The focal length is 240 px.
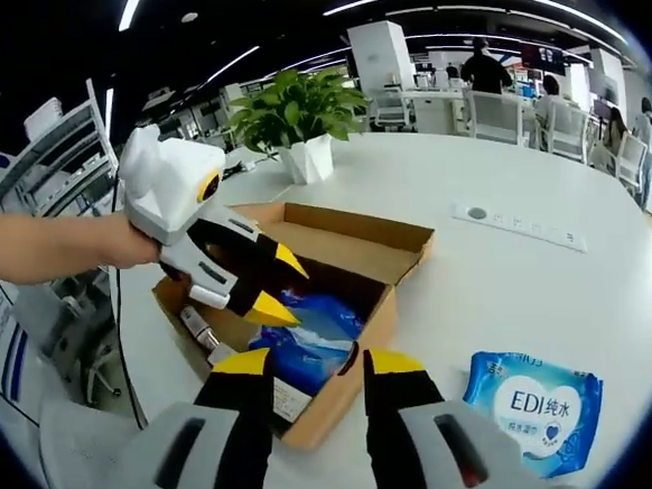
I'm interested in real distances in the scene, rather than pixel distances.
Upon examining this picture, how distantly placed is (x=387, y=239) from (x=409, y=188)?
21.6 centimetres

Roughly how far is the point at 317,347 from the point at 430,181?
476 millimetres

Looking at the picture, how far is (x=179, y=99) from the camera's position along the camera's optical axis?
4.514 meters

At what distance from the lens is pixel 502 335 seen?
0.661 feet

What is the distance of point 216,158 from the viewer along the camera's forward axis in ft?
0.490

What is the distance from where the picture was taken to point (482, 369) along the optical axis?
15.4 cm

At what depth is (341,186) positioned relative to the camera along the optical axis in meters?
0.593

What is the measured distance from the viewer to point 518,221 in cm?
33.5

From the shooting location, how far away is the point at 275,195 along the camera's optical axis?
2.135ft

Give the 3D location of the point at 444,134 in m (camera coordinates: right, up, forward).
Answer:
(1.570, 1.461, 2.595)

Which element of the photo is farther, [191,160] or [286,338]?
[286,338]

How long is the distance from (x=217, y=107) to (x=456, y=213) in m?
6.939

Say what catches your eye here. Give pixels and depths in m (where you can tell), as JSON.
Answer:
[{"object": "box", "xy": [390, 291], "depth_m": 0.192}, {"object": "long white strip", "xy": [519, 225], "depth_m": 0.326}, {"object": "blue wipes packet", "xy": [534, 409]}, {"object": "blue pack", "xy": [311, 339], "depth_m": 0.220}, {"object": "white table", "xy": [495, 285], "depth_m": 0.257}, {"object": "potted plant", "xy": [294, 122], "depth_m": 0.479}]

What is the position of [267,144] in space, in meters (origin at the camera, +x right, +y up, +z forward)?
(-0.155, 0.268, 0.576)

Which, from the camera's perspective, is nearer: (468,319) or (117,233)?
(117,233)

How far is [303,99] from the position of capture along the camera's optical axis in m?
0.515

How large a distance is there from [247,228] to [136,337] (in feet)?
1.200

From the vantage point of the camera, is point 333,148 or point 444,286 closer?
point 444,286
